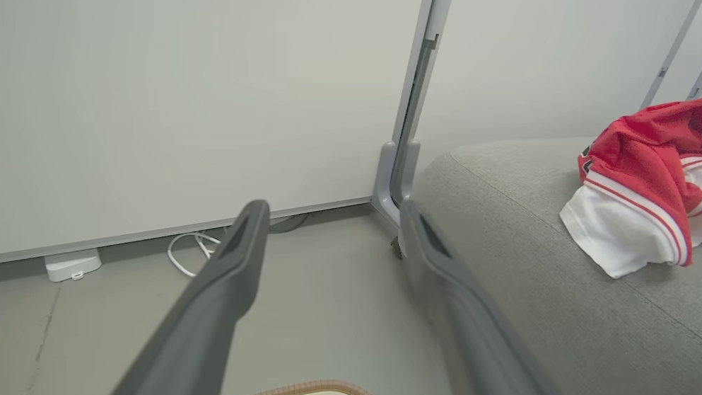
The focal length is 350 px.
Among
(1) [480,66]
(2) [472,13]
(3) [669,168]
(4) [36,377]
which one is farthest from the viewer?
(1) [480,66]

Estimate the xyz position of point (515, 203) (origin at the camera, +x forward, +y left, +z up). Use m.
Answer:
(0.490, -0.233, -0.008)

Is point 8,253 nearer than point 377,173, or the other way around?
point 8,253

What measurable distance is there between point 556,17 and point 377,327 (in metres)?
0.907

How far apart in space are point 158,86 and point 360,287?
562 millimetres

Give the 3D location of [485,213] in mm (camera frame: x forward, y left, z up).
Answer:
(516, -200, -23)

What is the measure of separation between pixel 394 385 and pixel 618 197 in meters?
0.442

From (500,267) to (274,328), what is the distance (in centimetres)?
41.8

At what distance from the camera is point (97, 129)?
57.2 centimetres

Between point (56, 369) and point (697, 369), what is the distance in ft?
2.694

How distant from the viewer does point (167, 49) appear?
556 mm

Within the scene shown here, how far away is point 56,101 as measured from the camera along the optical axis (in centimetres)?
52.4

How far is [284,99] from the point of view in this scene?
69.4 cm

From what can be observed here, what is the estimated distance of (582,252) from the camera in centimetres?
40.8

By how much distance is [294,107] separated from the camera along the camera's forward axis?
713 mm

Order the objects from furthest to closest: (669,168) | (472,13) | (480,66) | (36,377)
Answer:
(480,66), (472,13), (36,377), (669,168)

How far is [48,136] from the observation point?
0.543 meters

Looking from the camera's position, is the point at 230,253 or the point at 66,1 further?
the point at 66,1

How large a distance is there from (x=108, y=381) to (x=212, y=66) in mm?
541

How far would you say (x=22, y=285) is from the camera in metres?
0.644

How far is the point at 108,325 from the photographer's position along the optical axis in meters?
0.608

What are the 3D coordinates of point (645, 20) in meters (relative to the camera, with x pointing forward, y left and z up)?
(1.057, -0.946, 0.565)

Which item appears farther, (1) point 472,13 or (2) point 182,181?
(1) point 472,13
